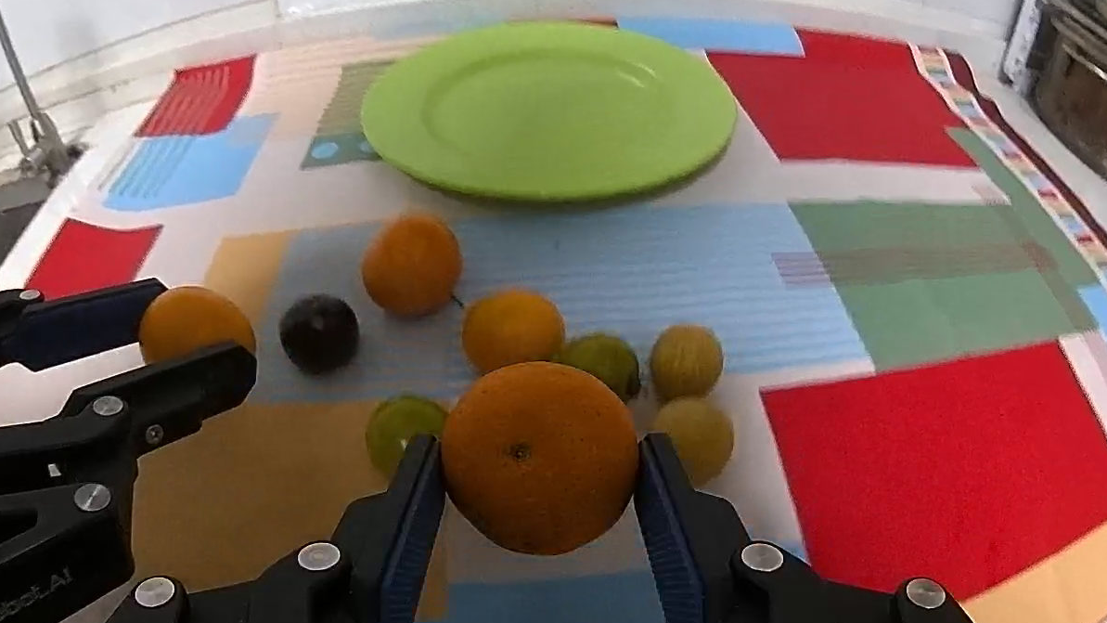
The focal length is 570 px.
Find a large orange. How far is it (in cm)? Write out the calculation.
Position in the image: (538, 442)
Edge pixels: (442, 457), (637, 457)
Apparent size = 637 − 442 = 195 px
Actual size ≈ 3.7 cm
Distance from the camera = focal length × actual size / apparent size = 570 × 3.7 / 195 = 10.8 cm
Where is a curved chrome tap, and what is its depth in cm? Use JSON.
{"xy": [58, 165], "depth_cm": 35.6}
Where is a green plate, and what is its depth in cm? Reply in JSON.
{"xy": [559, 110], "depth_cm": 33.0}
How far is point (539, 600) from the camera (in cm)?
15.0
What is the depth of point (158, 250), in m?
0.263
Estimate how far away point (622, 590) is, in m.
0.151
